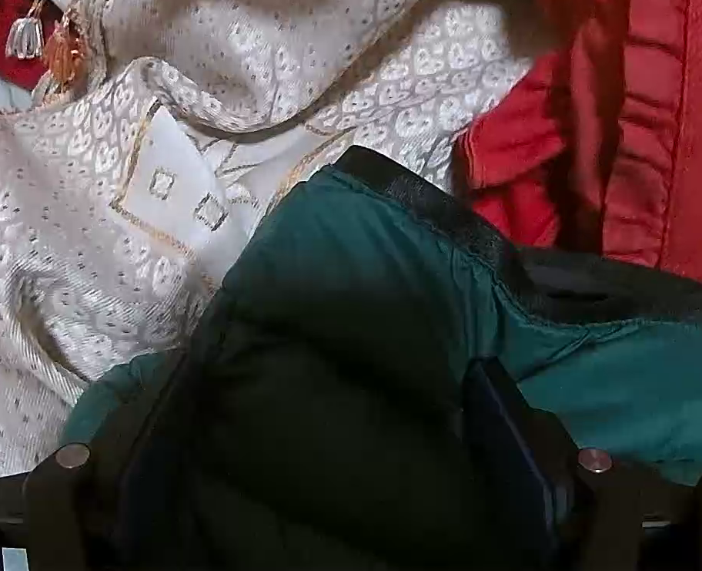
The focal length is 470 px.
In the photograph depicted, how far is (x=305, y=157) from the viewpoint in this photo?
0.545 ft

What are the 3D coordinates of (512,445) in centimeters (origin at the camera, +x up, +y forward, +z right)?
(-3.1, 8.6, 3.1)

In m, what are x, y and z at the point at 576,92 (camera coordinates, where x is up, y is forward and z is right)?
(0.056, 0.123, 0.069)

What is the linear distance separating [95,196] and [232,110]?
0.065m

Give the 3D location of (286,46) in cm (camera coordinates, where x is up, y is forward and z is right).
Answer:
(9.1, 16.4, -2.4)

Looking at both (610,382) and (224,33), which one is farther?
(224,33)

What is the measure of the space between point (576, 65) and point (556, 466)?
0.364 feet

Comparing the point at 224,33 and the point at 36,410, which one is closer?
the point at 36,410

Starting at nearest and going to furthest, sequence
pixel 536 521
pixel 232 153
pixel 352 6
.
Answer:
pixel 536 521
pixel 352 6
pixel 232 153

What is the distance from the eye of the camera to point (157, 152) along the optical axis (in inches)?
5.85

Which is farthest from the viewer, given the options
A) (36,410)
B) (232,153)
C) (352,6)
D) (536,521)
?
(232,153)

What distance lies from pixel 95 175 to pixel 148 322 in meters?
0.062

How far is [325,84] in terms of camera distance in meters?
0.172

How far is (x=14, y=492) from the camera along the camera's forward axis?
64mm

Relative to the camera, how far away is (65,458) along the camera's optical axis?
70mm

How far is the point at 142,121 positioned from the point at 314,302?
3.94 inches

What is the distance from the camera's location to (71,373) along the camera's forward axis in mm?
117

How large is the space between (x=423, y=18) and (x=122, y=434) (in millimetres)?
191

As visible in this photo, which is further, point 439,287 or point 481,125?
point 481,125

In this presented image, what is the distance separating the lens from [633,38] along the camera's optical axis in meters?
0.097

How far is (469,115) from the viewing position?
0.156 m

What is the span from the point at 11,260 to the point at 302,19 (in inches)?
5.07

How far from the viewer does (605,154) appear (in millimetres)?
123
